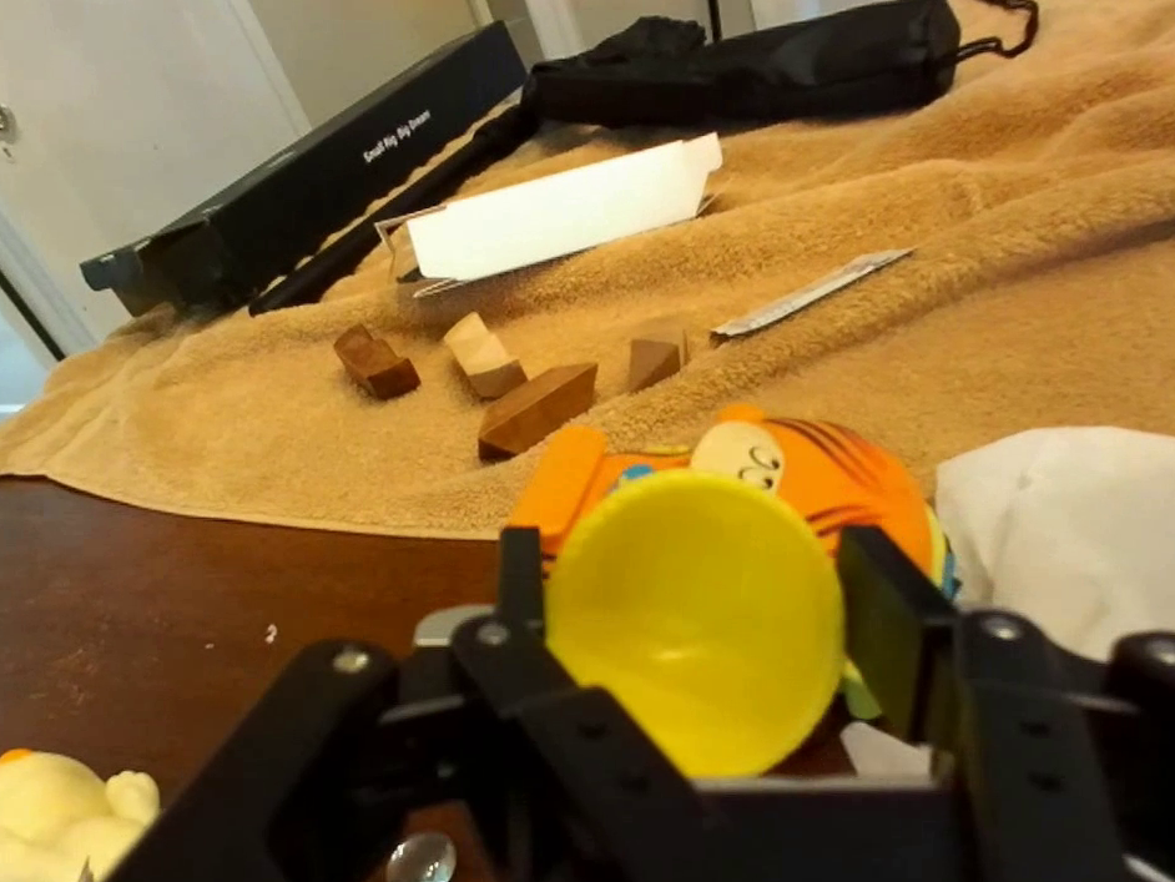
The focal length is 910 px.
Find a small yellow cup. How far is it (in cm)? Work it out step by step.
Pixel: (691, 590)
Opposite edges: (591, 514), (822, 714)
Apparent size = sqrt((822 - 591)**2 + (714 - 514)**2) = 306 px
Physical size ~ 5.2 cm
Depth = focal length * physical size / apparent size = 910 * 5.2 / 306 = 15.5 cm
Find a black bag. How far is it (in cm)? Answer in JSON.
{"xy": [863, 60], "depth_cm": 53.8}
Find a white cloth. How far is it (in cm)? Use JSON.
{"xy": [1124, 532], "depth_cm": 24.3}
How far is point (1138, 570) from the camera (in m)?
0.233
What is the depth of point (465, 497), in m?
0.388
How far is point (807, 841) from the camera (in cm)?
8.8
